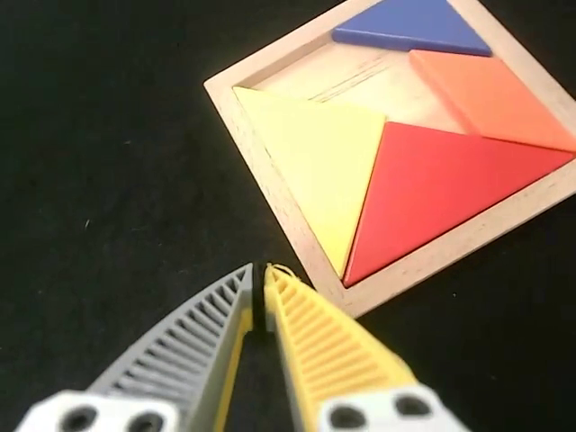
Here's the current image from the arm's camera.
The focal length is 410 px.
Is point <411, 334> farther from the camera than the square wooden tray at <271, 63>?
No.
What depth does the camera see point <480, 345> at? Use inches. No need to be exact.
Maybe 6 in.
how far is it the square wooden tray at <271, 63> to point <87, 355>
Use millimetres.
Approximately 147 mm.
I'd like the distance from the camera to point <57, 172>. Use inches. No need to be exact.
Roughly 8 in.
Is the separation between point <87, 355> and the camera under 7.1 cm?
No.
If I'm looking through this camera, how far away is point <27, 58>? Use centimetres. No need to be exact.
Maybe 22 cm.
